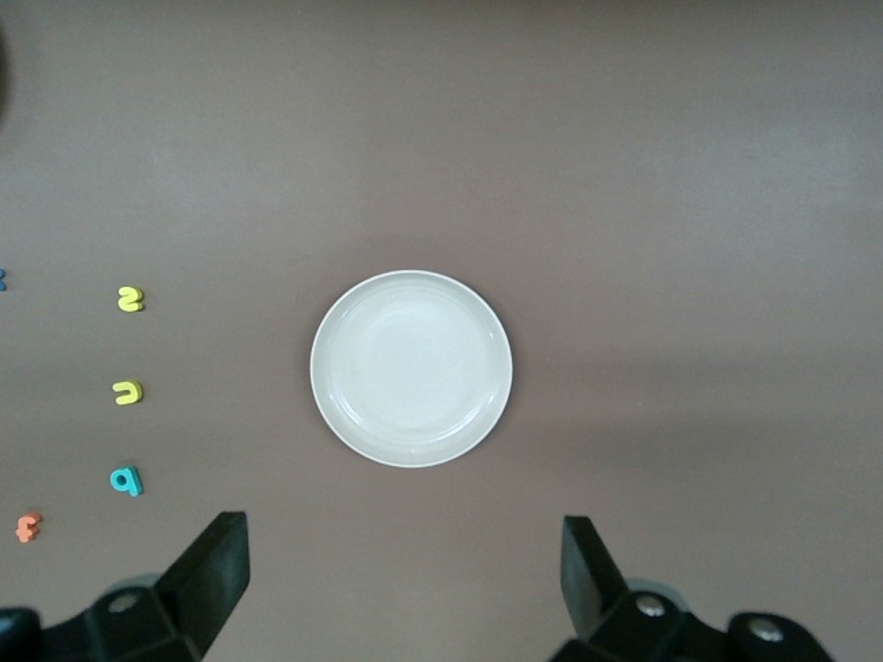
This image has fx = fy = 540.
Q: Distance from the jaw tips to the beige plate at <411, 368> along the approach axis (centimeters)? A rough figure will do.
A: 38 centimeters
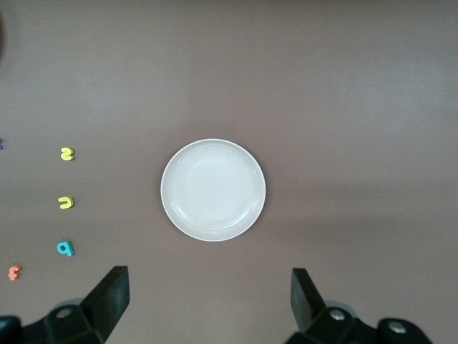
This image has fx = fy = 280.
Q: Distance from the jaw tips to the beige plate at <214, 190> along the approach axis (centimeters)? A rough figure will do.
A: 38 centimeters
